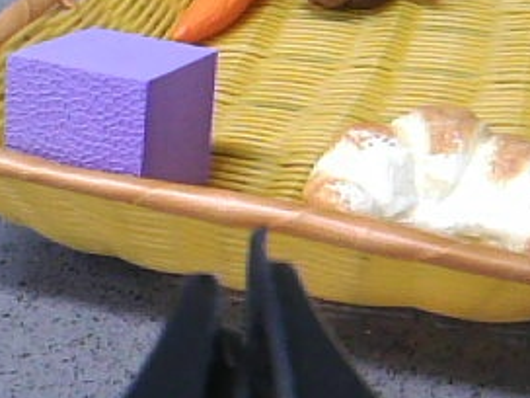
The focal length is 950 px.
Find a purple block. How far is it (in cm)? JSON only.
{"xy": [98, 98], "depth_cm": 33.9}
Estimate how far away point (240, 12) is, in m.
0.521
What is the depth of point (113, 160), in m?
0.341
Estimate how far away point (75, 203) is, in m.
0.327
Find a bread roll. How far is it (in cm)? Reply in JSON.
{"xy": [435, 170], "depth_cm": 33.3}
